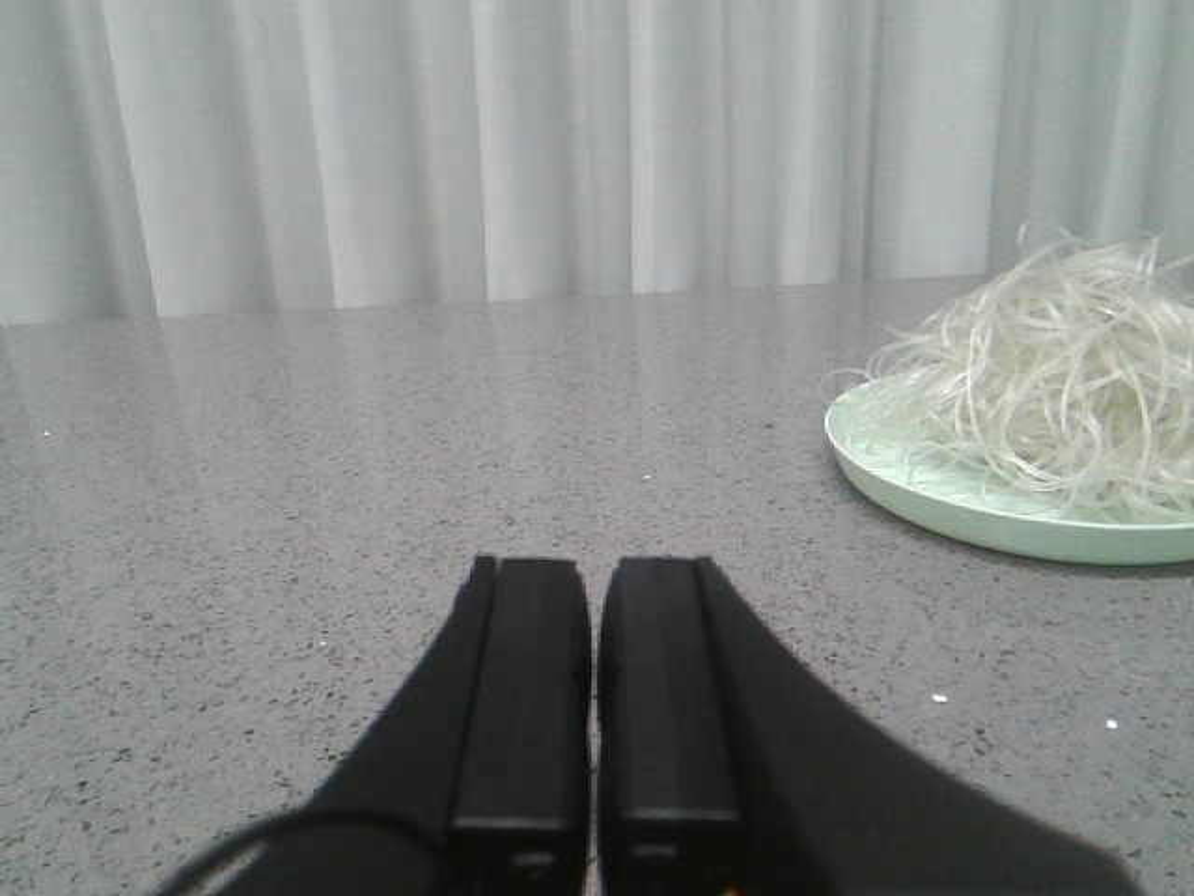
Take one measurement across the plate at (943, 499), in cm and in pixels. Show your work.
True size ≈ 13.3 cm
Opposite edges: (825, 424), (1149, 563)
Size in the image = √((1149 − 825)² + (563 − 424)²) = 353 px
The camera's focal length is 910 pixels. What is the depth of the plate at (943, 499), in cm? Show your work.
Depth = focal length × true size / size in the image = 910 × 13.3 / 353 = 34.3 cm
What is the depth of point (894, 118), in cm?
77.6
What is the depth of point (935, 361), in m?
0.397
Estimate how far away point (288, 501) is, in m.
0.414
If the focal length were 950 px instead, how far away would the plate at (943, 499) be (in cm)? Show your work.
Depth = focal length × true size / size in the image = 950 × 13.3 / 353 = 35.8 cm
